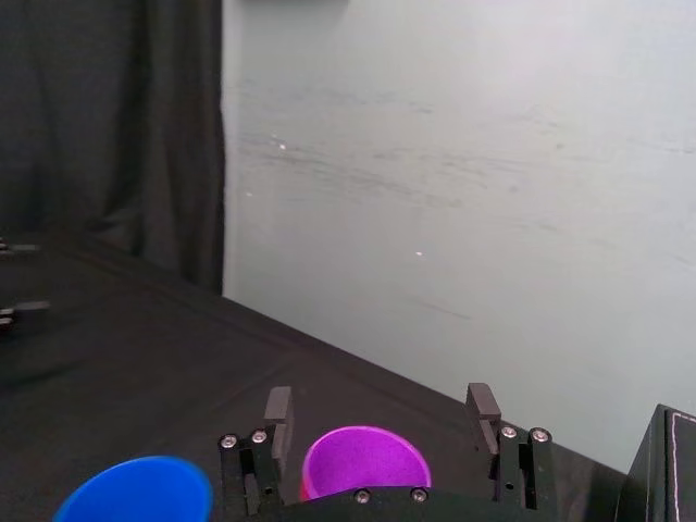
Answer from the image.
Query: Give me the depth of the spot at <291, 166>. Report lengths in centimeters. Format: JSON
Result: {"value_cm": 83}
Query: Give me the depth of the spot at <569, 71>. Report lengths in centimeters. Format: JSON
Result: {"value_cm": 56}
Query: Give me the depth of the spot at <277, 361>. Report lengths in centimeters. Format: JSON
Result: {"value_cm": 46}
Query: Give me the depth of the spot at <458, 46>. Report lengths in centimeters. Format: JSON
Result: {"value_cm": 62}
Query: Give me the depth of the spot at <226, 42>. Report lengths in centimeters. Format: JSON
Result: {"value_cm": 84}
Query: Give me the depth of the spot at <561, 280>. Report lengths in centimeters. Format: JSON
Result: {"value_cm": 62}
